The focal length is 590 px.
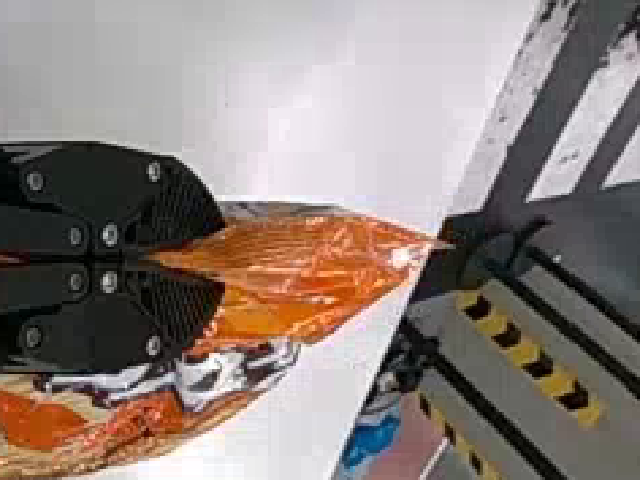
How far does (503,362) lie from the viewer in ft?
8.112

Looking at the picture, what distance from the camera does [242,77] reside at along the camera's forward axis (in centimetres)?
35.1

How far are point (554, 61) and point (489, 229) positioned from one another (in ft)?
2.484

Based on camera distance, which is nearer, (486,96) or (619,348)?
(486,96)

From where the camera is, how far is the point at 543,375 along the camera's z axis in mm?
2314

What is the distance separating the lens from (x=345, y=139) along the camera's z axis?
432 mm

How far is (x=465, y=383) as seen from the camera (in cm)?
169.3

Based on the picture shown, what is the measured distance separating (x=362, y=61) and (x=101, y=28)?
0.540ft

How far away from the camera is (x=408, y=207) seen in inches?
20.94

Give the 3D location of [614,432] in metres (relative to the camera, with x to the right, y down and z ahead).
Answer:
(1.141, 0.753, 2.122)

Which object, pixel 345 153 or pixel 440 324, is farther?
pixel 440 324

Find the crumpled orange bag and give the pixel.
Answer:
[310,267]

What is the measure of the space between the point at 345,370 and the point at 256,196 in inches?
12.29

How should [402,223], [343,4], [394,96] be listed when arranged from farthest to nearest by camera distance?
[402,223], [394,96], [343,4]

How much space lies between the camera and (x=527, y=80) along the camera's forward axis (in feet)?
6.203

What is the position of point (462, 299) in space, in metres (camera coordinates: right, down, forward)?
(0.649, 0.272, 2.609)

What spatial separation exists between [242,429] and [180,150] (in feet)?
1.132

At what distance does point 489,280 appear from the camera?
2660mm
